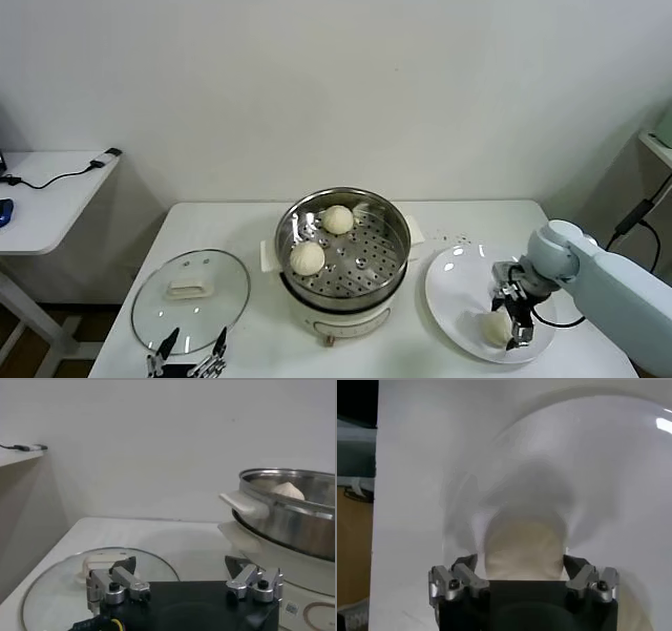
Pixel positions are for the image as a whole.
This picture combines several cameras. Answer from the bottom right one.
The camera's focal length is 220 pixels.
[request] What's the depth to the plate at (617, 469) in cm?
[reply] 23.0cm
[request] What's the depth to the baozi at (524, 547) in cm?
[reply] 24.7cm
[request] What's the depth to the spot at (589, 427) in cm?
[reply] 22.3cm
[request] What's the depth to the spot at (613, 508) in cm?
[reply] 23.3cm
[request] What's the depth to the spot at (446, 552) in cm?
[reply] 23.9cm
